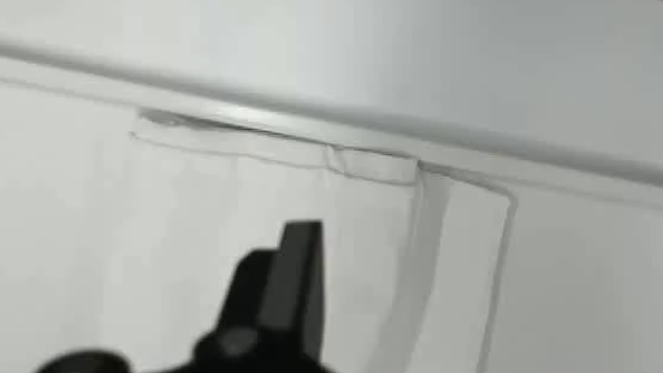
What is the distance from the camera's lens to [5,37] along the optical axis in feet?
1.552

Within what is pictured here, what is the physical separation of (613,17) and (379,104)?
0.436ft

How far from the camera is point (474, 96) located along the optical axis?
0.470 metres

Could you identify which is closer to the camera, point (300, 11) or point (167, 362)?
point (300, 11)

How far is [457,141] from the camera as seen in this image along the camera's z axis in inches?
18.64

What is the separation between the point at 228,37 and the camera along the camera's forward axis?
46.9 cm

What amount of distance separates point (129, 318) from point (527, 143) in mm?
237

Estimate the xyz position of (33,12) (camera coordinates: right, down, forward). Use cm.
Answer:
(-15.5, -9.1, 47.0)

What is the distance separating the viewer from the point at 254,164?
45.7cm

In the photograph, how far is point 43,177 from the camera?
1.595ft

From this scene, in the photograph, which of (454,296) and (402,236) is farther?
(454,296)

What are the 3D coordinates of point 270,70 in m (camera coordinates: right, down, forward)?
(-0.032, -0.062, 0.471)

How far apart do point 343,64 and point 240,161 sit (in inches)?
2.97

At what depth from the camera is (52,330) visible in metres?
0.504

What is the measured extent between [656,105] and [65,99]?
316mm

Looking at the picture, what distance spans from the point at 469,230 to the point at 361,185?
0.069m

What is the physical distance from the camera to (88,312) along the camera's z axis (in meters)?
0.501

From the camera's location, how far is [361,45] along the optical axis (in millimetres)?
467

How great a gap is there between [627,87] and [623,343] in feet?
0.474

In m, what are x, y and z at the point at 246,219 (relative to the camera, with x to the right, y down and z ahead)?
(-0.044, 0.017, 0.468)
